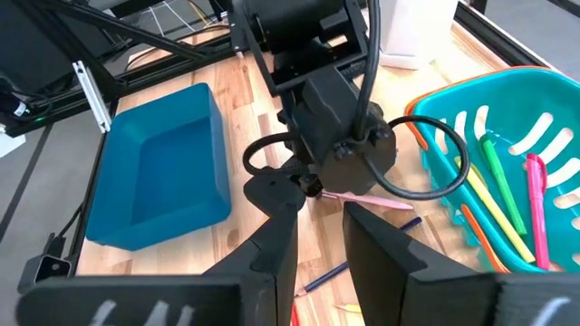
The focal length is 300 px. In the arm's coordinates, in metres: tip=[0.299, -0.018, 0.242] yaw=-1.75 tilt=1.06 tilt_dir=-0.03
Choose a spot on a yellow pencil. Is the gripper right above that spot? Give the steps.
Yellow pencil: pixel (474, 180)
Spot straight below the gripper: below the image
Offset right in the image ≈ 0.151 m
Offset up in the image ≈ 0.154 m
Image right, in the arm's axes = (cos(yaw), sin(yaw)) = (cos(-1.75), sin(-1.75)) = (-0.178, -0.984)
Image up, in the arm's axes = (-sin(yaw), cos(yaw)) = (0.984, -0.178)
Move = offset right × image right + offset up × image up = 0.151 × (-0.178, -0.984) + 0.154 × (0.984, -0.178) = (0.125, -0.176) m
Target = tip + move = (0.299, -0.018) + (0.125, -0.176) = (0.424, -0.194) m
Distance to move = √(0.125² + (-0.176)²) = 0.216 m
Lined up (within 0.02 m)? 0.216 ≥ 0.02, so no
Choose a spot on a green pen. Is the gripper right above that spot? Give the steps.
Green pen: pixel (490, 155)
Spot straight below the gripper: below the image
Offset right in the image ≈ 0.180 m
Offset up in the image ≈ 0.186 m
Image right, in the arm's axes = (cos(yaw), sin(yaw)) = (cos(-1.75), sin(-1.75)) = (-0.178, -0.984)
Image up, in the arm's axes = (-sin(yaw), cos(yaw)) = (0.984, -0.178)
Move = offset right × image right + offset up × image up = 0.180 × (-0.178, -0.984) + 0.186 × (0.984, -0.178) = (0.151, -0.210) m
Target = tip + move = (0.299, -0.018) + (0.151, -0.210) = (0.450, -0.228) m
Distance to move = √(0.151² + (-0.210)²) = 0.259 m
Lined up (within 0.02 m)? 0.259 ≥ 0.02, so no
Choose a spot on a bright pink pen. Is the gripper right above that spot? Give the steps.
Bright pink pen: pixel (535, 163)
Spot straight below the gripper: below the image
Offset right in the image ≈ 0.219 m
Offset up in the image ≈ 0.163 m
Image right, in the arm's axes = (cos(yaw), sin(yaw)) = (cos(-1.75), sin(-1.75)) = (-0.178, -0.984)
Image up, in the arm's axes = (-sin(yaw), cos(yaw)) = (0.984, -0.178)
Move = offset right × image right + offset up × image up = 0.219 × (-0.178, -0.984) + 0.163 × (0.984, -0.178) = (0.121, -0.245) m
Target = tip + move = (0.299, -0.018) + (0.121, -0.245) = (0.420, -0.263) m
Distance to move = √(0.121² + (-0.245)²) = 0.273 m
Lined up (within 0.02 m)? 0.273 ≥ 0.02, so no
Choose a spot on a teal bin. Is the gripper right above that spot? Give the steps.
Teal bin: pixel (161, 193)
Spot straight below the gripper: below the image
Offset right in the image ≈ -0.307 m
Offset up in the image ≈ 0.212 m
Image right, in the arm's axes = (cos(yaw), sin(yaw)) = (cos(-1.75), sin(-1.75)) = (-0.178, -0.984)
Image up, in the arm's axes = (-sin(yaw), cos(yaw)) = (0.984, -0.178)
Move = offset right × image right + offset up × image up = -0.307 × (-0.178, -0.984) + 0.212 × (0.984, -0.178) = (0.263, 0.264) m
Target = tip + move = (0.299, -0.018) + (0.263, 0.264) = (0.562, 0.246) m
Distance to move = √(0.263² + 0.264²) = 0.373 m
Lined up (within 0.02 m)? 0.373 ≥ 0.02, so no
